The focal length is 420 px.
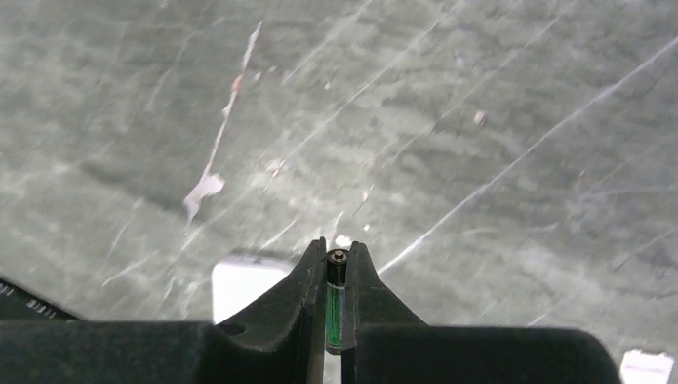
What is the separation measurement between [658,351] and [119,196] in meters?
0.309

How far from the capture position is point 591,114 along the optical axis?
190mm

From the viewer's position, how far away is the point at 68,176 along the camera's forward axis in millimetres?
254

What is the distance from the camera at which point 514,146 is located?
0.658ft

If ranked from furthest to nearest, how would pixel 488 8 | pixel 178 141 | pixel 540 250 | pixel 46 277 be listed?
pixel 46 277, pixel 178 141, pixel 540 250, pixel 488 8

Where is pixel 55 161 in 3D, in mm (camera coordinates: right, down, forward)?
(-166, -18, 253)

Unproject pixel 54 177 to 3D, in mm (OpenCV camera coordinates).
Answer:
(-169, -9, 256)

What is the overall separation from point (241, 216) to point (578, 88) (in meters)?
0.182

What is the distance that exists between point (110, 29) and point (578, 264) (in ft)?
0.887

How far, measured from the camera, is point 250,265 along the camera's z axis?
0.231m

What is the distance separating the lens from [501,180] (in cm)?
20.6

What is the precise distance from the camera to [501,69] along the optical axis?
193 mm

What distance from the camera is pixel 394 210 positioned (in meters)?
0.221

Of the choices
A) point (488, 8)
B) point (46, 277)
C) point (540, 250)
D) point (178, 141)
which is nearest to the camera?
point (488, 8)

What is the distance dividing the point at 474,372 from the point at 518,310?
21.6cm

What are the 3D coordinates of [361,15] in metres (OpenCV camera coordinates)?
(0.011, -0.083, 0.199)

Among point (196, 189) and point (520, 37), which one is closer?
point (520, 37)

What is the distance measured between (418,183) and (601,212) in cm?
9.0

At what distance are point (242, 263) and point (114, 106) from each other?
11.1 centimetres

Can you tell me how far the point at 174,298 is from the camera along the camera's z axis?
0.862ft

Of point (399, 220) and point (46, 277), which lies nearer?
point (399, 220)

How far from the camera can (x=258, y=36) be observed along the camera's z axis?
0.211 meters

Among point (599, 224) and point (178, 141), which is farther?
point (178, 141)
